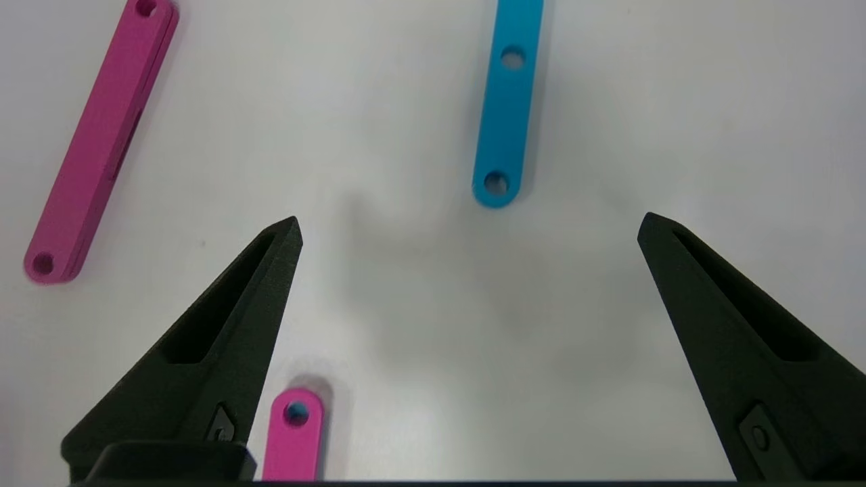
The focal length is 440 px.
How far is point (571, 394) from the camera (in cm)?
16.8
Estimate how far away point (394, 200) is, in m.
0.177
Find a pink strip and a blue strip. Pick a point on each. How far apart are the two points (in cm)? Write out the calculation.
Pink strip: at (102, 143), depth ~ 17.6 cm
Blue strip: at (508, 102), depth ~ 17.0 cm
Difference across the image ~ 16.3 cm
Depth difference = 17.6 - 17.0 = 0.6 cm
Distance = sqrt(difference across the image**2 + depth difference**2) = sqrt(16.3**2 + 0.6**2) = 16.3 cm
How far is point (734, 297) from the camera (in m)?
0.093
